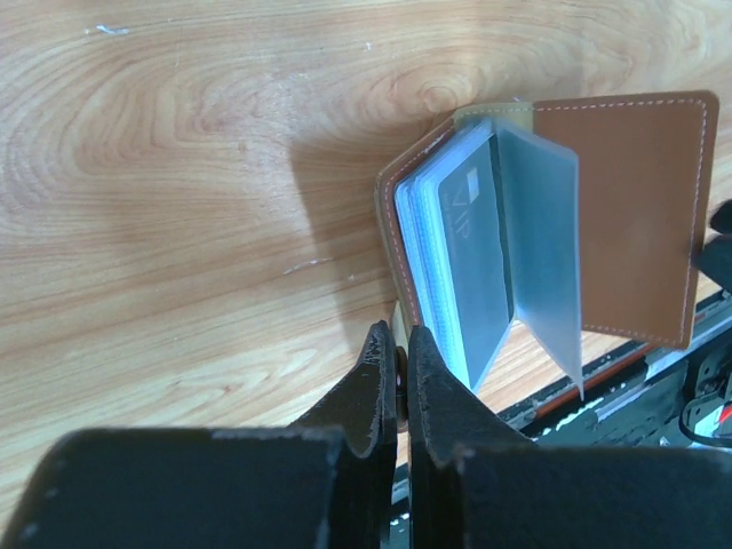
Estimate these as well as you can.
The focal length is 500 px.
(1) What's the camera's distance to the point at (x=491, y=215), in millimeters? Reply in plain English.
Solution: The distance between the lens and the point at (x=491, y=215) is 180 mm.
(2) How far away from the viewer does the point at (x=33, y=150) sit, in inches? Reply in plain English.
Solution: From the viewpoint of this photo, the point at (x=33, y=150) is 5.3 in away.
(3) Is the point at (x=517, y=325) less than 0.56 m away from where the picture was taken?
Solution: yes
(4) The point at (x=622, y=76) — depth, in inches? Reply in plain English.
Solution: The z-distance from the camera to the point at (x=622, y=76) is 8.7 in.
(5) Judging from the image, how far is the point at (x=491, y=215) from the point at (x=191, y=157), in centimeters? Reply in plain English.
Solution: The point at (x=491, y=215) and the point at (x=191, y=157) sit about 10.3 cm from each other.
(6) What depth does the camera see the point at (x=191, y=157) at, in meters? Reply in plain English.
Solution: The distance from the camera to the point at (x=191, y=157) is 0.153 m.
